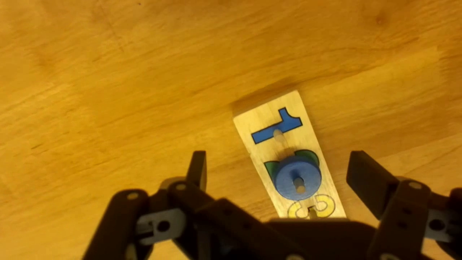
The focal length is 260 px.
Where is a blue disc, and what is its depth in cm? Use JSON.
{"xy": [296, 167], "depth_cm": 21.1}
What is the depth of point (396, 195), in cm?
10.3
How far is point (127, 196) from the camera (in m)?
0.103
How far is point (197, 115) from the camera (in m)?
0.216
